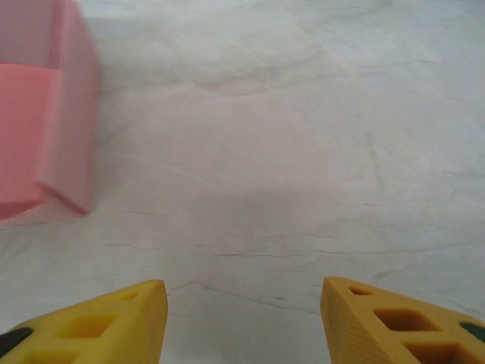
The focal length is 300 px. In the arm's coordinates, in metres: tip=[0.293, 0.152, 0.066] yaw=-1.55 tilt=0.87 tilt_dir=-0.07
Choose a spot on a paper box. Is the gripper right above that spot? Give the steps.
Paper box: at (45, 129)
Going straight down, the gripper lands at: (231, 301)
Offset right in the image ~ -0.080 m
Offset up in the image ~ 0.065 m
Image right, in the arm's axes = (cos(yaw), sin(yaw)) = (cos(-1.55), sin(-1.55)) = (0.021, -1.000)
Image up, in the arm's axes = (-sin(yaw), cos(yaw)) = (1.000, 0.021)
Move = offset right * image right + offset up * image up = -0.080 * (0.021, -1.000) + 0.065 * (1.000, 0.021) = (0.063, 0.081) m
Target = tip + move = (0.293, 0.152) + (0.063, 0.081) = (0.356, 0.233) m
Length of the move = sqrt(0.063**2 + 0.081**2) = 0.103 m
Lined up (within 0.02 m)? 0.103 >= 0.02, so no
